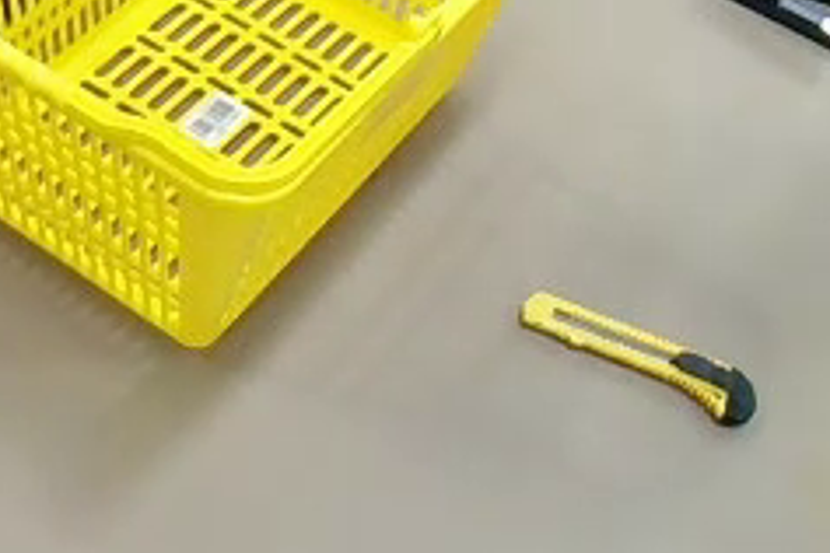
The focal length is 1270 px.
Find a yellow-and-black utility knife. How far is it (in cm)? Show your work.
Position in the image: (709, 383)
Edges: (531, 298), (754, 409)
Size in pixels = √((754 - 531)² + (409 - 298)²) = 249 px
Actual size ≈ 14.3 cm
Distance from the camera = focal length · actual size / size in pixels = 1270 · 14.3 / 249 = 72.9 cm
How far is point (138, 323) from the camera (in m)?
0.671
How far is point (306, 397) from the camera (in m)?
0.663
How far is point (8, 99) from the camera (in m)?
0.550
